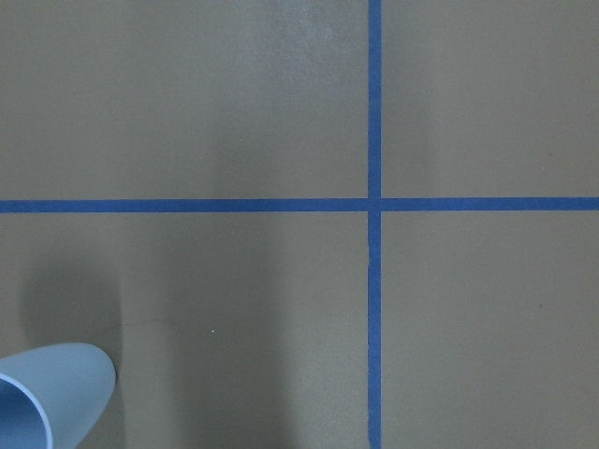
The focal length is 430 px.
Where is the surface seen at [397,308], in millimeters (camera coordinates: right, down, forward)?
(76, 66, 335)

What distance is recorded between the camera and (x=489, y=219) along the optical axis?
13.09 inches

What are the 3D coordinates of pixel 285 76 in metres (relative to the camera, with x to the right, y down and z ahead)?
(-0.011, -0.114, 0.336)

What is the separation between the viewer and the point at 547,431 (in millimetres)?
332

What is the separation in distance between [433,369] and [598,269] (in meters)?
0.148

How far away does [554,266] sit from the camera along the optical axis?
331 millimetres

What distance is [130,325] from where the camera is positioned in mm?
340

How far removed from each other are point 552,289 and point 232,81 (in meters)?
0.295

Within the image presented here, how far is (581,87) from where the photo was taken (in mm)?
330

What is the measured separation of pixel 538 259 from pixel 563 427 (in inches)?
5.18

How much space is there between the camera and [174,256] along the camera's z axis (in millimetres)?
339

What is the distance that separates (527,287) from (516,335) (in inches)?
1.49

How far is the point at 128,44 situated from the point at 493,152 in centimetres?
29.7

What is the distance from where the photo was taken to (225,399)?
339 mm

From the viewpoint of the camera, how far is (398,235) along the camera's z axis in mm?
334

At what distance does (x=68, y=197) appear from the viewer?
1.117 feet

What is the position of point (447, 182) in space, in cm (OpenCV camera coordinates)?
(11.4, -3.1, 33.3)

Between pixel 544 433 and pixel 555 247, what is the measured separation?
145mm
